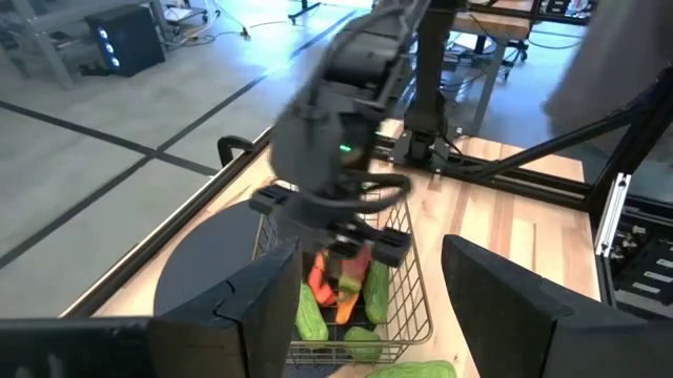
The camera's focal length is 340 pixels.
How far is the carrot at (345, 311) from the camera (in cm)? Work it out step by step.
Real span: about 3.6 cm
Opposite edges: (344, 323), (348, 298)
Apparent span = sqrt((348 - 344)^2 + (323 - 298)^2) = 25 px
Depth = focal length * real span / apparent span = 340 * 3.6 / 25 = 49.0 cm
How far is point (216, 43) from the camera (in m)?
3.794
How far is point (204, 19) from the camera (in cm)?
421.8
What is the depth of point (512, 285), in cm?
7.0
